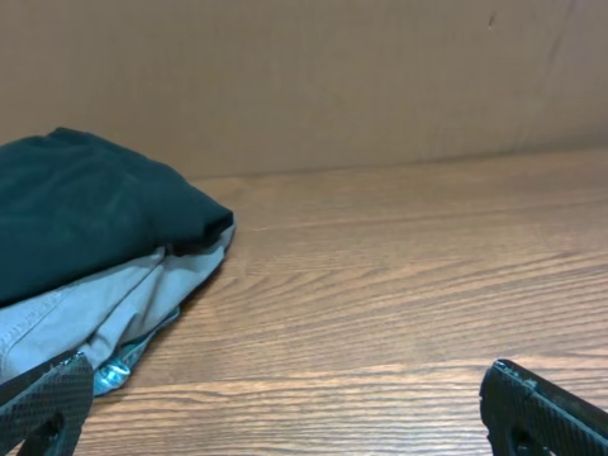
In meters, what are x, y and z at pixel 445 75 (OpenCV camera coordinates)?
(0.184, -0.200, 0.543)

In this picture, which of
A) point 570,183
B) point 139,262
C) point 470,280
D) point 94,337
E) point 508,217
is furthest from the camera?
point 570,183

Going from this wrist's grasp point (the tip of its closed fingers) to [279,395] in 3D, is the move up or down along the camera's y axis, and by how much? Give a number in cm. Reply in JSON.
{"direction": "down", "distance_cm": 8.2}

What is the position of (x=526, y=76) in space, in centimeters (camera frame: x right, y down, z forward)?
(29.7, -20.2, 55.6)

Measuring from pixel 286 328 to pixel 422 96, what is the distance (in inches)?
15.01

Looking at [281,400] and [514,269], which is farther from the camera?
[514,269]

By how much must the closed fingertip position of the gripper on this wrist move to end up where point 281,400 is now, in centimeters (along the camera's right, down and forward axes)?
(-1.1, 8.4, 18.4)

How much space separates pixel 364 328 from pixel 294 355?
0.201 ft

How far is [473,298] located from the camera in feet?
1.176

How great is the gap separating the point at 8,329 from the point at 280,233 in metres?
0.276

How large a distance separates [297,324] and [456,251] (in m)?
0.187

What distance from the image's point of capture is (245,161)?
59.8cm

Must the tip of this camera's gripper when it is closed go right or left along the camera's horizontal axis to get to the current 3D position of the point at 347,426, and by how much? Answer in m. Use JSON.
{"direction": "right", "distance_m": 0.032}

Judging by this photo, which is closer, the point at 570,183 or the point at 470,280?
the point at 470,280

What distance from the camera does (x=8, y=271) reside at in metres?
0.265

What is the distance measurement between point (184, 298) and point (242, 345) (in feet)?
0.210

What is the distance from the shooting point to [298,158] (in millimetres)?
602

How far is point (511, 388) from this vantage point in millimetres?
85

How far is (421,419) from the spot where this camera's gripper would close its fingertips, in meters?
0.205

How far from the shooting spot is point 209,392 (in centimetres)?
28.7

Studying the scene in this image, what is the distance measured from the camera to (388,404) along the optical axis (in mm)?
273

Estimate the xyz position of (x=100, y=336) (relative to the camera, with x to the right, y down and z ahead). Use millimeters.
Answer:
(-134, 71, 266)

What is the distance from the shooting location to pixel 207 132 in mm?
563

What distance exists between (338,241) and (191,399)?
227mm

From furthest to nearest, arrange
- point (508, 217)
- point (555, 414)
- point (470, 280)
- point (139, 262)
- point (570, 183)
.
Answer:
point (570, 183), point (508, 217), point (470, 280), point (139, 262), point (555, 414)

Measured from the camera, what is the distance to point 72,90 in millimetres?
513
